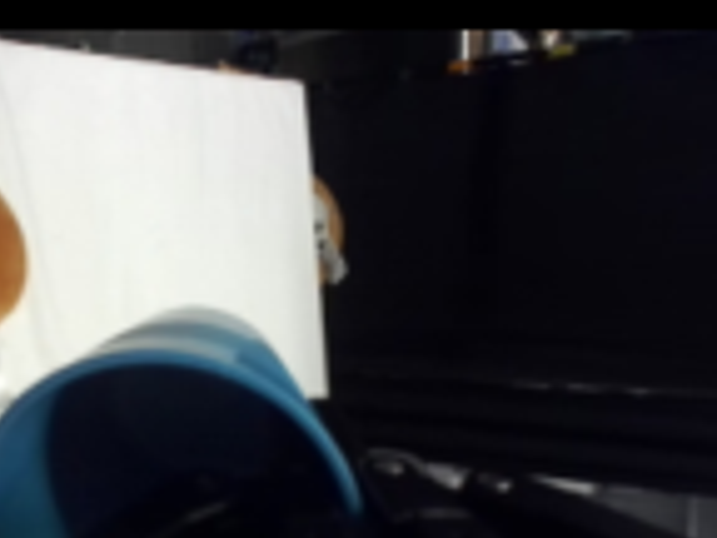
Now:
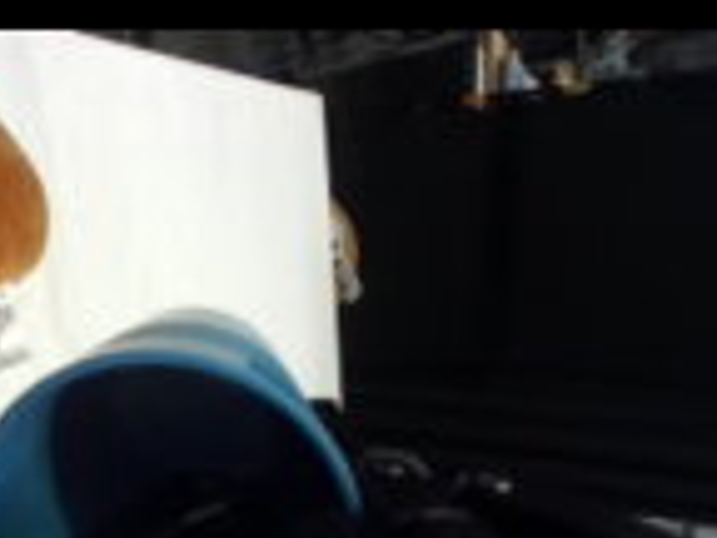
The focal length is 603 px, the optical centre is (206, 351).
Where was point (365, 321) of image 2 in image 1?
[350, 299]
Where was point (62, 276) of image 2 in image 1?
[44, 301]
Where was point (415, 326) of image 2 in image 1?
[402, 298]
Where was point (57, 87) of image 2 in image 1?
[30, 106]
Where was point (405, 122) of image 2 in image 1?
[389, 91]
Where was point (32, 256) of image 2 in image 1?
[11, 299]
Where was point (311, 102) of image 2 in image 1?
[291, 91]
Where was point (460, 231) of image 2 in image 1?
[445, 202]
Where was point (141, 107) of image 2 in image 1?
[118, 117]
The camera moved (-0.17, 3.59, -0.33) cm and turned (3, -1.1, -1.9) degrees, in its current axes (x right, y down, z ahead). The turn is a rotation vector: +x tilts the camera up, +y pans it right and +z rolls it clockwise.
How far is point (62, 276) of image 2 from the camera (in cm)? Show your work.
Same point in image 1: (44, 301)
Lens distortion: small
Without the rotation = (44, 301) rotated by (-3, 1.1, 1.9) degrees = (58, 328)
Shift in y = 328 − 276 = 52 px
Pixels from centre = 328 − 351 = -23 px
Depth = (focal length × move down − pixels from centre × move ahead) ÷ shift = (603 × 3.59 − (-23) × (-0.33)) ÷ 52 = (2164.77 − 7.59) ÷ 52 = 2157.18 ÷ 52 = 41.5 cm
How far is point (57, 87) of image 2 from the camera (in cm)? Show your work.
Same point in image 1: (30, 106)
Lens distortion: small
Without the rotation = (30, 106) rotated by (-3, 1.1, 1.9) degrees = (53, 138)
Shift in y = 138 − 87 = 51 px
Pixels from centre = 138 − 351 = -213 px
Depth = (focal length × move down − pixels from centre × move ahead) ÷ shift = (603 × 3.59 − (-213) × (-0.33)) ÷ 51 = (2164.77 − 70.29) ÷ 51 = 2094.48 ÷ 51 = 41.1 cm
